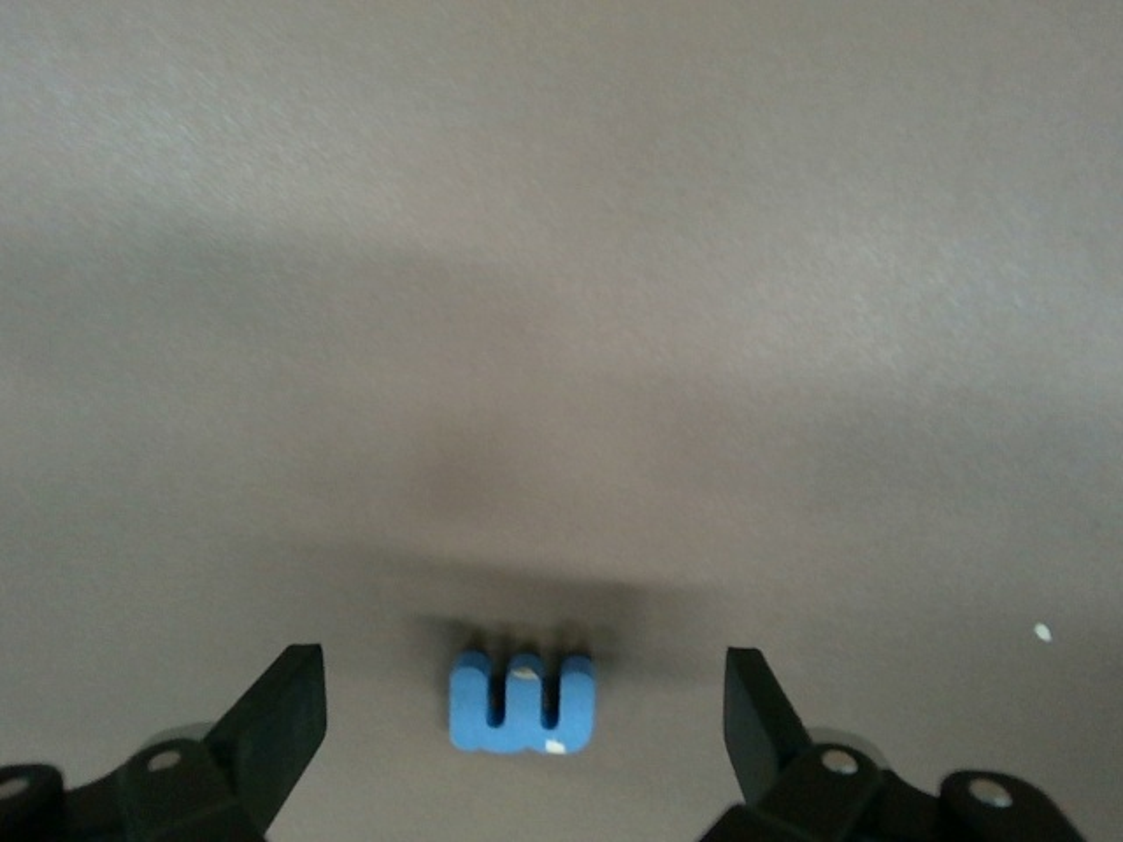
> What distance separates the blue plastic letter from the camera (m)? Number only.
0.172
